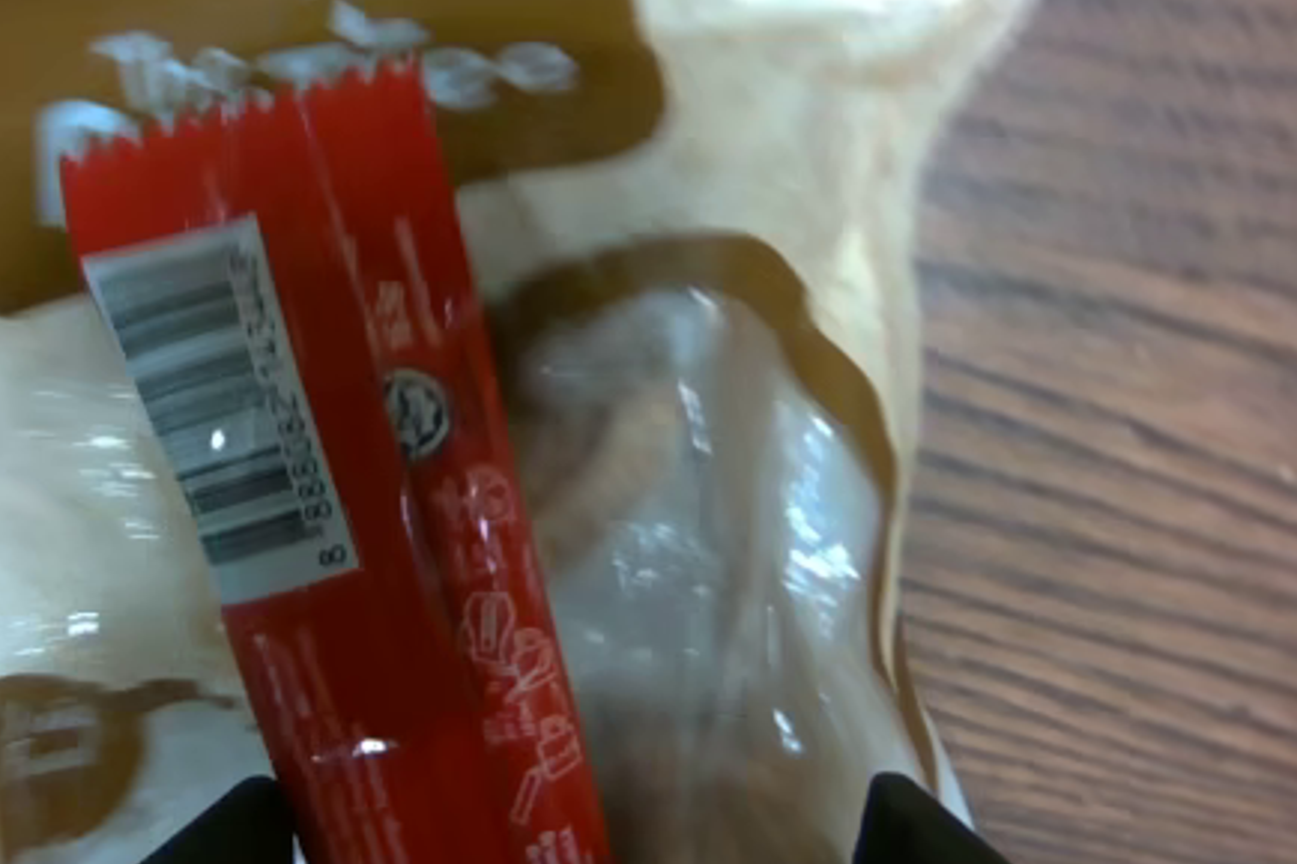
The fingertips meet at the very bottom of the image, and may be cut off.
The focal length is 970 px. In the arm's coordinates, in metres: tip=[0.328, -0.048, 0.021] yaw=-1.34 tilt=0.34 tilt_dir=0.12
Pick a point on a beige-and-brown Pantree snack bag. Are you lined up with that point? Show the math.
Beige-and-brown Pantree snack bag: pixel (691, 97)
Spot straight below the gripper: (549, 829)
Offset right in the picture ≈ 0.016 m
Offset up in the picture ≈ 0.076 m
Picture right, in the arm's axes = (cos(yaw), sin(yaw)) = (cos(-1.34), sin(-1.34)) = (0.229, -0.973)
Picture up, in the arm's axes = (-sin(yaw), cos(yaw)) = (0.973, 0.229)
Move = offset right × picture right + offset up × picture up = 0.016 × (0.229, -0.973) + 0.076 × (0.973, 0.229) = (0.078, 0.002) m
Target = tip + move = (0.328, -0.048) + (0.078, 0.002) = (0.406, -0.046) m
Length of the move = √(0.078² + 0.002²) = 0.078 m
Lined up (within 0.02 m)? 0.078 ≥ 0.02, so no
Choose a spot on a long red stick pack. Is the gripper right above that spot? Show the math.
Long red stick pack: pixel (267, 240)
Spot straight below the gripper: (549, 829)
Offset right in the picture ≈ -0.024 m
Offset up in the picture ≈ 0.055 m
Picture right, in the arm's axes = (cos(yaw), sin(yaw)) = (cos(-1.34), sin(-1.34)) = (0.229, -0.973)
Picture up, in the arm's axes = (-sin(yaw), cos(yaw)) = (0.973, 0.229)
Move = offset right × picture right + offset up × picture up = -0.024 × (0.229, -0.973) + 0.055 × (0.973, 0.229) = (0.048, 0.036) m
Target = tip + move = (0.328, -0.048) + (0.048, 0.036) = (0.376, -0.012) m
Length of the move = √(0.048² + 0.036²) = 0.060 m
Lined up (within 0.02 m)? 0.060 ≥ 0.02, so no
